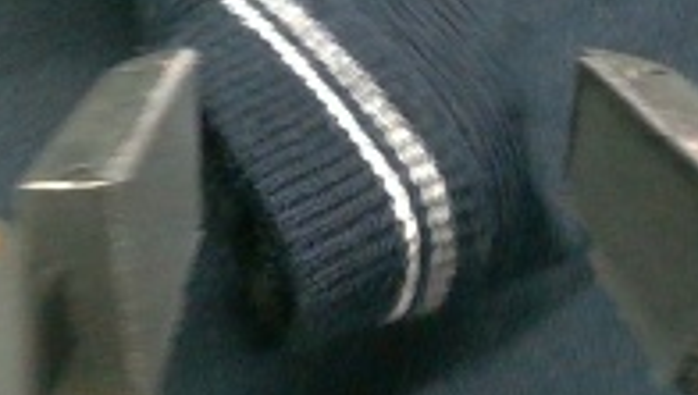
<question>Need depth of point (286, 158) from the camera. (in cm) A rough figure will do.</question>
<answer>12 cm</answer>
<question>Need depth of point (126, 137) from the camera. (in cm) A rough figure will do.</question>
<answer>8 cm</answer>
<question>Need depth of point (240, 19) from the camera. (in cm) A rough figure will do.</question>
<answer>13 cm</answer>
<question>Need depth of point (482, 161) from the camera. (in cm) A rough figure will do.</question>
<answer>13 cm</answer>
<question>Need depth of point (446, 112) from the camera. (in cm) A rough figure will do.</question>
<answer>13 cm</answer>
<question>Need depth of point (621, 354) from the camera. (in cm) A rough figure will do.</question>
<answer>14 cm</answer>
